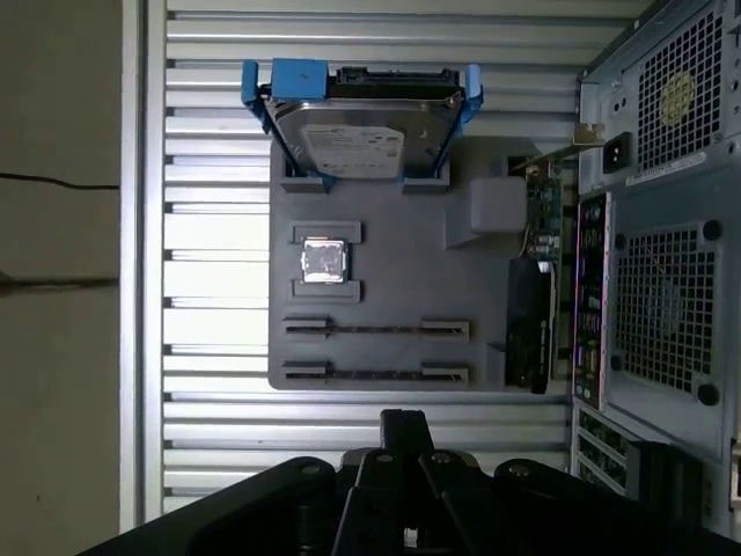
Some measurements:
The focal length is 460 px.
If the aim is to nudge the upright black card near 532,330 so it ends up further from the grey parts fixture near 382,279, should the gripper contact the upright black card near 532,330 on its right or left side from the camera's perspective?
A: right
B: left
B
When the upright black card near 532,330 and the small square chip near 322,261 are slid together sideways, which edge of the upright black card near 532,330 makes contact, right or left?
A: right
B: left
B
